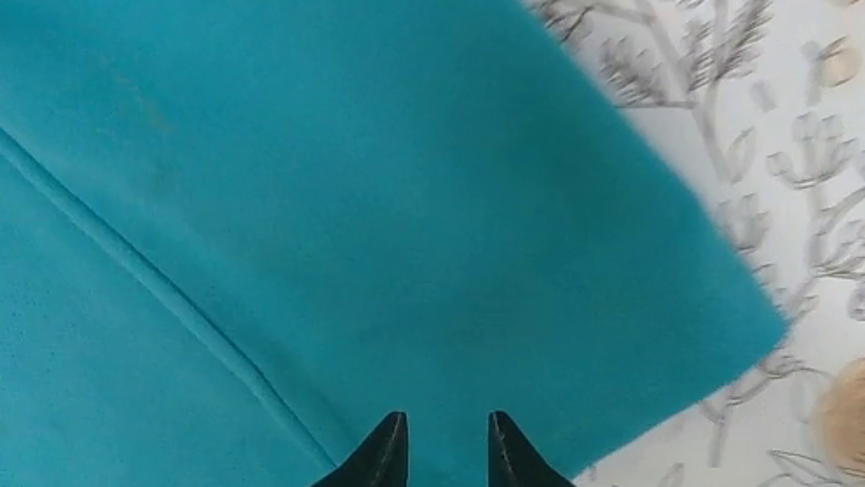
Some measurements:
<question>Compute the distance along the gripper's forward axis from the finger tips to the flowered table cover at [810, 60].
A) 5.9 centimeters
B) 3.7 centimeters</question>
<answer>A</answer>
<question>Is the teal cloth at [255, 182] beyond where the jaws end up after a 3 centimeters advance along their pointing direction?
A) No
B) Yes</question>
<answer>B</answer>
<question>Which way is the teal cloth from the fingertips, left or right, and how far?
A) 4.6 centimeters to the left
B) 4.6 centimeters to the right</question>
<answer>A</answer>
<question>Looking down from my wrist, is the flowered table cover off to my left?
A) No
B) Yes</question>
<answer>A</answer>
